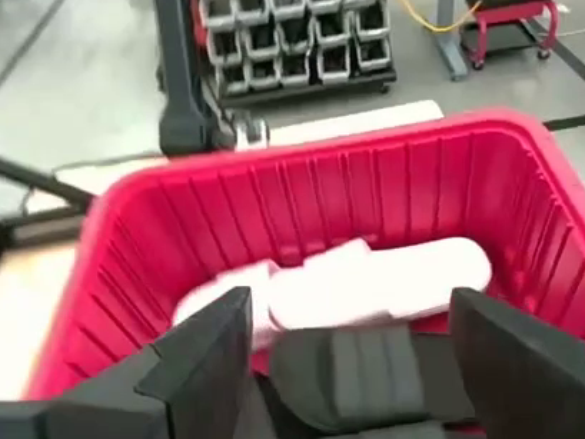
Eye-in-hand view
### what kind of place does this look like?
it looks like a workshop or lab with a grey floor.

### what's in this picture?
a pinkish-red plastic bin with some white rounded items and a dark object in it, seen between dark gripper fingers, with a rack of grey bins in the background.

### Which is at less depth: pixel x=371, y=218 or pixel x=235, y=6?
pixel x=371, y=218

